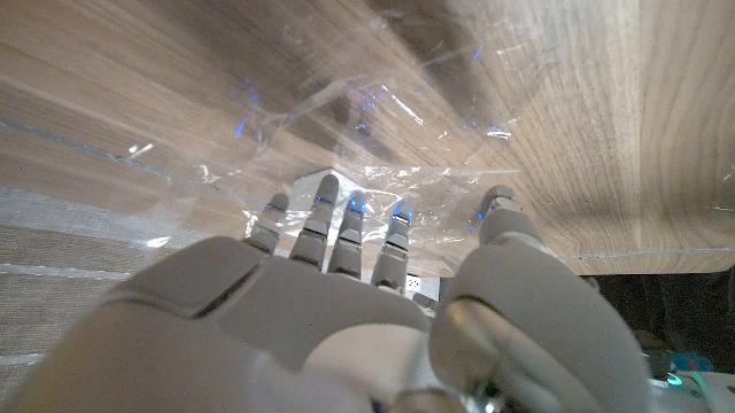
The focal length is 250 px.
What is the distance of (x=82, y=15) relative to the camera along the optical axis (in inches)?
4.69

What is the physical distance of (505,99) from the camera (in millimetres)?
143

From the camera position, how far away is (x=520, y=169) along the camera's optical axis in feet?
0.671

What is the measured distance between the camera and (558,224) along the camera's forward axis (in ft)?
0.999

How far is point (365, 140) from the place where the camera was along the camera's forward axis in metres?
0.186

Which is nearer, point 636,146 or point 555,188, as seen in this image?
point 636,146

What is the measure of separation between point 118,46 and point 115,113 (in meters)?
0.071

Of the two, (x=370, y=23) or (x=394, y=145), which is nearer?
(x=370, y=23)

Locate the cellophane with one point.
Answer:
[379,172]

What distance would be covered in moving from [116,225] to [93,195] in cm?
8.0

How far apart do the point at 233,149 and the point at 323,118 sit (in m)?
0.093

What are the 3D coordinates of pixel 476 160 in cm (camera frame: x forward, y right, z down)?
(19.7, 8.8, -3.8)

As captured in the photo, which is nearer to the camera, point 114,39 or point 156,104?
point 114,39

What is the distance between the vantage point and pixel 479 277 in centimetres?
5.4

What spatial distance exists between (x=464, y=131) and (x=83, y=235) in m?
0.539

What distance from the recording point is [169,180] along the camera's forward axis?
28.1cm

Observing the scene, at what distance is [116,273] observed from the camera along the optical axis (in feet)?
1.319

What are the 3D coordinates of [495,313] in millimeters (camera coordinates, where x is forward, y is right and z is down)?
(49, 25, 18)
